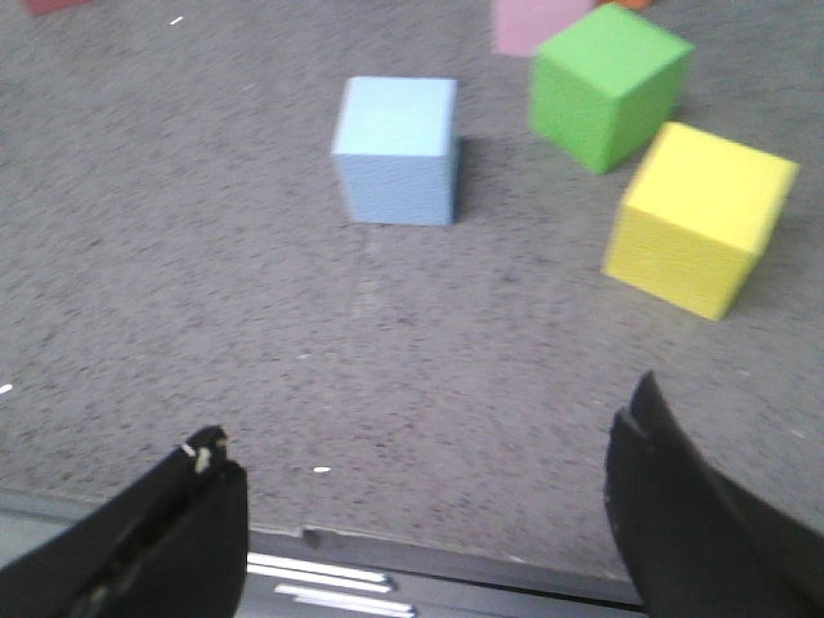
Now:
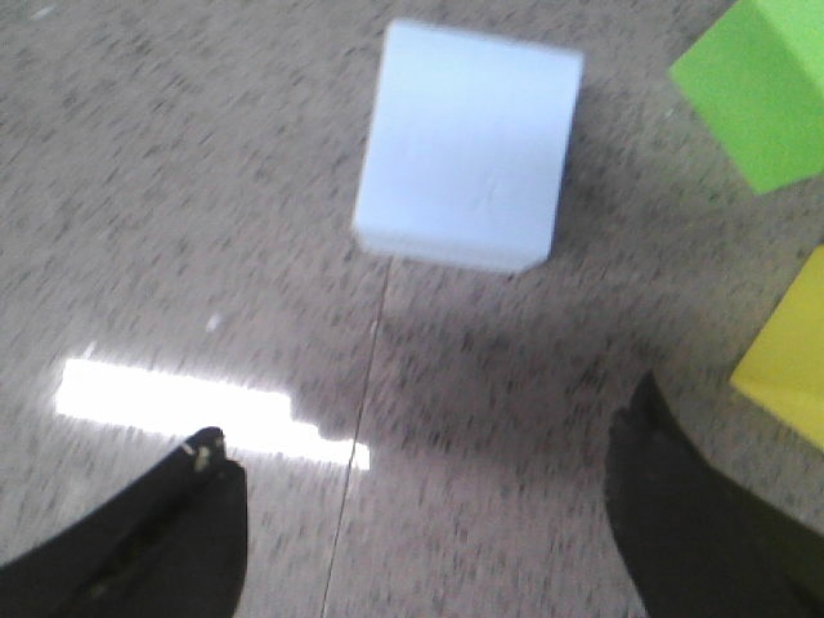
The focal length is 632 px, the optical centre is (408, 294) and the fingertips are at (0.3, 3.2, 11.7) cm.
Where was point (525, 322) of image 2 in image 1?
[459, 252]
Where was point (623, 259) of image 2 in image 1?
[520, 215]
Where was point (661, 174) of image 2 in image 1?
[534, 172]
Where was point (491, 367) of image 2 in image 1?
[438, 277]
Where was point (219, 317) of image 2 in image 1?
[260, 263]
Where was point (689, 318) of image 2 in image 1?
[570, 243]
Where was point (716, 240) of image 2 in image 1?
[578, 200]
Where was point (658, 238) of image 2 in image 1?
[540, 203]
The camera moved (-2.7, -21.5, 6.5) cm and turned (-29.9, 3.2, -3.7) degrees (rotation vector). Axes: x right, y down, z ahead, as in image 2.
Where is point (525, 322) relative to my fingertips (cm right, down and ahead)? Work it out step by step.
Same point in image 1: (459, 252)
Lens distortion: small
Corrected for the turn = (459, 252) rotated by (29.9, -3.2, 3.7) degrees = (445, -123)
Disparity in y = -123 - 322 = -445 px
Pixels from centre = -123 - 294 = -417 px
Depth = (focal length * move down - pixels from centre * move ahead) / disparity = (632 * (-21.5) - (-417) * 6.5) / (-445) = (-13588 - (-2710.5)) / (-445) = -10877.5 / (-445) = 24.4 cm
Right of the camera = (x - centre x) * depth / focal length = (525 - 408) * 24.4 / 632 = 4.5 cm
Down from the camera = (y - centre y) * depth / focal length = (322 - 294) * 24.4 / 632 = 1.1 cm
From the fingertips = (right, down, depth) - fingertips = (4.5, 1.1, 24.4) - (0.3, 3.2, 11.7) = (4.2, -2.1, 12.7) cm
Would closing now pinch that exact spot? no
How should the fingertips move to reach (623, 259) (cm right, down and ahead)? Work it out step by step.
Same point in image 1: (520, 215)
Lens distortion: small
Corrected for the turn = (520, 215) rotated by (29.9, -3.2, 3.7) degrees = (524, -170)
Disparity in y = -170 - 259 = -429 px
Pixels from centre = -170 - 294 = -464 px
Depth = (focal length * move down - pixels from centre * move ahead) / disparity = (632 * (-21.5) - (-464) * 6.5) / (-429) = (-13588 - (-3016)) / (-429) = -10572 / (-429) = 24.6 cm
Right of the camera = (x - centre x) * depth / focal length = (623 - 408) * 24.6 / 632 = 8.4 cm
Down from the camera = (y - centre y) * depth / focal length = (259 - 294) * 24.6 / 632 = -1.4 cm
From the fingertips = (right, down, depth) - fingertips = (8.4, -1.4, 24.6) - (0.3, 3.2, 11.7) = (8.1, -4.6, 12.9) cm
Would closing now pinch that exact spot? no
